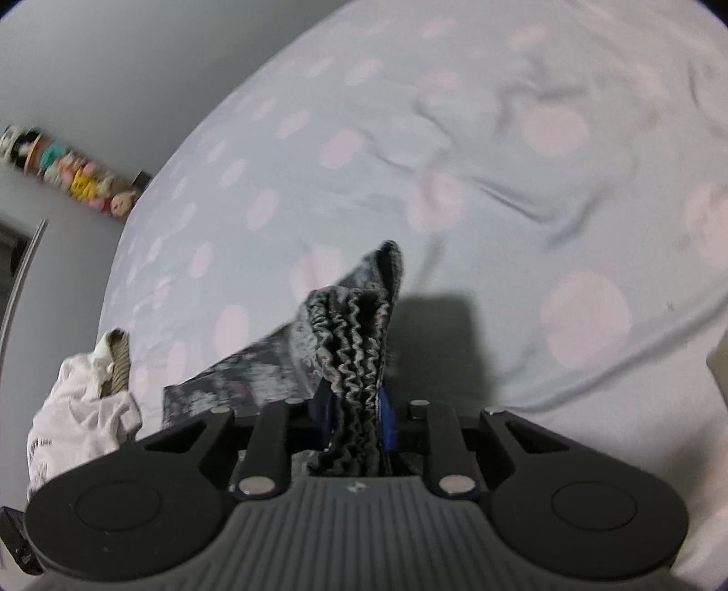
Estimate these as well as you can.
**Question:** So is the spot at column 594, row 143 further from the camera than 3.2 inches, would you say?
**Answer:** Yes

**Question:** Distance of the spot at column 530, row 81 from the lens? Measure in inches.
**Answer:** 9.6 inches from the camera.

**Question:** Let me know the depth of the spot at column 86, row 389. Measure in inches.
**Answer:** It's roughly 20.9 inches from the lens.

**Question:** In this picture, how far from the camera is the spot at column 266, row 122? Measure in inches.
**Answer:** About 22.2 inches from the camera.

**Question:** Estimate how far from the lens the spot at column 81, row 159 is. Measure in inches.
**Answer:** I'd estimate 56.5 inches.

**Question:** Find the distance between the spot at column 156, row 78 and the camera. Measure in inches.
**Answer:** About 48.6 inches from the camera.

